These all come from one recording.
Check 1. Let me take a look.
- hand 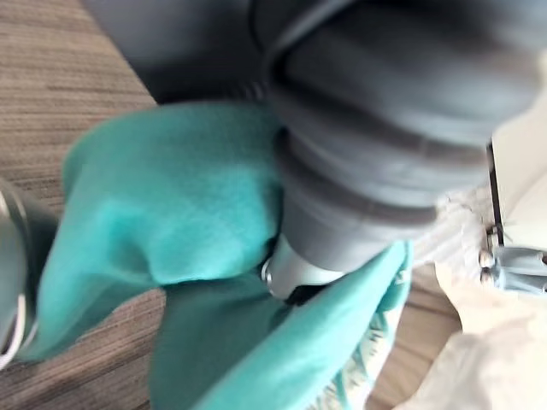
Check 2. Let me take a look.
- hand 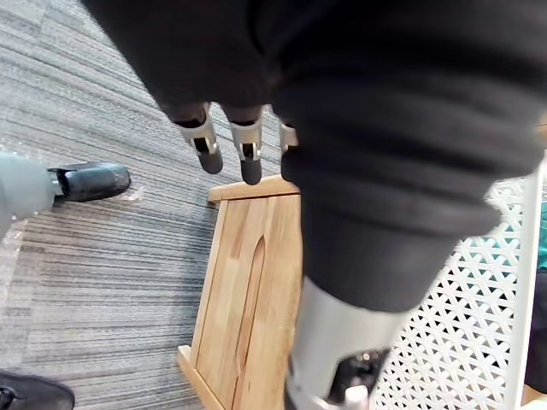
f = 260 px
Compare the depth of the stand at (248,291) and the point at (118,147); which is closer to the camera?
the stand at (248,291)
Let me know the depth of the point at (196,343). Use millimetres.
about 513mm
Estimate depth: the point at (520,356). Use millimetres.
about 188mm
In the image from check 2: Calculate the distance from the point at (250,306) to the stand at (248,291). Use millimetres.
about 23mm
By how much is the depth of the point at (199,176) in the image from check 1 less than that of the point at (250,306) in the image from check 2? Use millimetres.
298mm
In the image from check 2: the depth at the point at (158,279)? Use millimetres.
about 541mm
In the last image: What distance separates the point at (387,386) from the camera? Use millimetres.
about 264mm
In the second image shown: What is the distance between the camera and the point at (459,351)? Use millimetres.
about 221mm
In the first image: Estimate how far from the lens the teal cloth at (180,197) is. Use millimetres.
about 76mm
